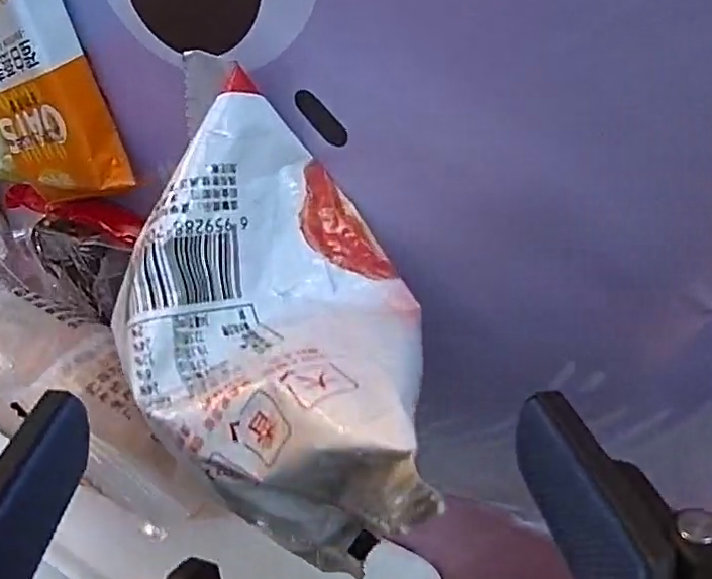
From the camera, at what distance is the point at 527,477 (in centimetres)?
11.4

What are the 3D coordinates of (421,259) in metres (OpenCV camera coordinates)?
(0.016, -0.007, 0.151)

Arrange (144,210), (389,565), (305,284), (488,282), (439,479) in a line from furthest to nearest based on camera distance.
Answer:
(389,565) > (439,479) > (144,210) > (488,282) > (305,284)

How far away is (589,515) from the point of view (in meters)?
0.09

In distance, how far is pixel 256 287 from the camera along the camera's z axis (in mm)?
120

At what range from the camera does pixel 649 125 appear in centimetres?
10.7

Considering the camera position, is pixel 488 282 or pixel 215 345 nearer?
pixel 215 345

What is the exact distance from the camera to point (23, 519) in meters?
0.08

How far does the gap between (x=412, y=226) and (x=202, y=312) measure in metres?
0.06

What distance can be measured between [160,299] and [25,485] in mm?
44

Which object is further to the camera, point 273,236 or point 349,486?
point 273,236

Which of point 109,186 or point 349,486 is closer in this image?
point 349,486

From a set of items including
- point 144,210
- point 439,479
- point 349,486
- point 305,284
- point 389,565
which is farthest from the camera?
point 389,565

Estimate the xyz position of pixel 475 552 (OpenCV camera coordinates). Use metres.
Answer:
(0.049, 0.105, 0.229)

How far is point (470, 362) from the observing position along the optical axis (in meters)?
0.17

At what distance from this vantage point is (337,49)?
0.408 ft

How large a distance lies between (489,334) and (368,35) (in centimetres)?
8.0

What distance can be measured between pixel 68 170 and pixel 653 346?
6.28 inches

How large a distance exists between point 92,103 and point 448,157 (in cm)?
9.6

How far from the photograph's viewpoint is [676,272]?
0.405 ft

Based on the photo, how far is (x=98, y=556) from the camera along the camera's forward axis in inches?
7.92

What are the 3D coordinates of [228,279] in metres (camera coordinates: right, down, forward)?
(-0.025, -0.002, 0.119)

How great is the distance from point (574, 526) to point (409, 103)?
0.09 metres
